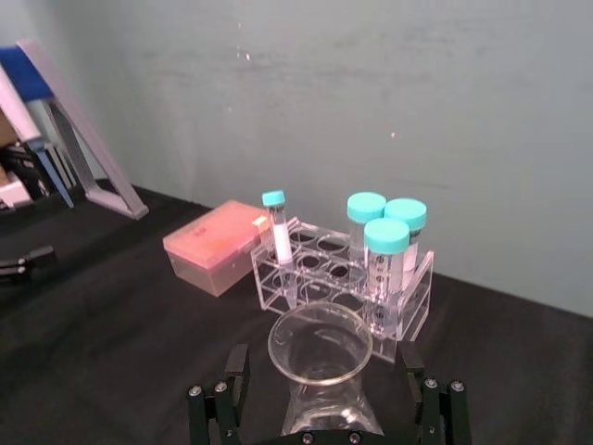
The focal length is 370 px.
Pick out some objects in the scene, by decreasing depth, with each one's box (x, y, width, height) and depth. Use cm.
- pink plastic box: [163, 200, 108, 97]; 39.9 cm
- clear glass flask: [261, 190, 36, 119]; 34.6 cm
- clear glass flask: [385, 198, 42, 90]; 29.5 cm
- clear glass flask: [362, 218, 48, 121]; 26.8 cm

